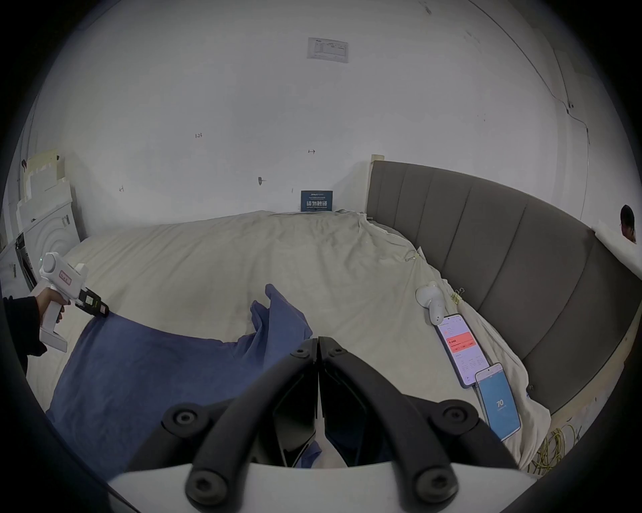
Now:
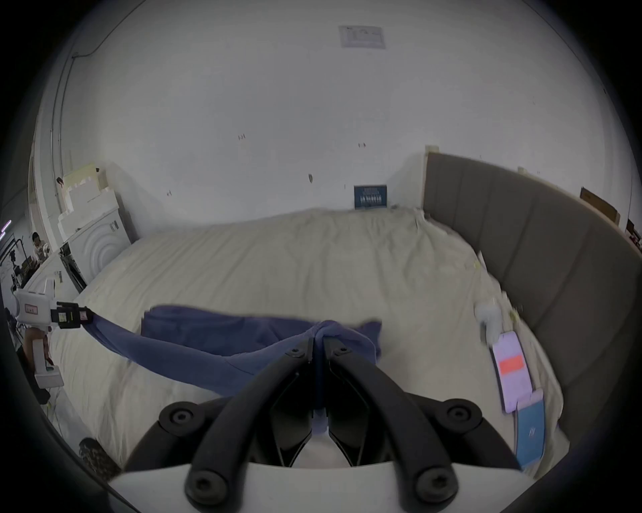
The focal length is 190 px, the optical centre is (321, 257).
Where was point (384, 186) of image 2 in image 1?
[330, 192]
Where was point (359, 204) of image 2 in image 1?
[305, 207]
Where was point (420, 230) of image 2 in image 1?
[362, 230]
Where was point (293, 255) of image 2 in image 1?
[238, 251]
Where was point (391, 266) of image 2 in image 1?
[332, 259]
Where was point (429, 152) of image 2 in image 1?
[374, 160]
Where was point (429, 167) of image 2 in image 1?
[373, 174]
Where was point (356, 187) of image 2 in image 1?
[303, 192]
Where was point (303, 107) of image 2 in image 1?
[261, 111]
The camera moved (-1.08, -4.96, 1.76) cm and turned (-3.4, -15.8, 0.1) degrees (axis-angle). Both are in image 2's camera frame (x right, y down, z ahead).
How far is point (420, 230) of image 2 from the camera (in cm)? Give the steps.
Same point in image 1: (362, 230)
Lens distortion: too large to triangulate
Estimated depth ≈ 62.3 cm
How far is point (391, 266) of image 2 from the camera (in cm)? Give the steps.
Same point in image 1: (332, 259)
Lens distortion: small
With the camera's turn undone = (332, 259) rotated by (3.4, 15.8, -0.1) degrees = (387, 247)
Disparity in y = 247 - 266 = -19 px
Pixels from centre = 247 - 257 = -10 px
Depth = (focal length * move down - pixels from centre * move ahead) / disparity = (190 * (-4.96) - (-10) * 1.76) / (-19) = (-942.4 - (-17.6)) / (-19) = -924.8 / (-19) = 48.7 cm
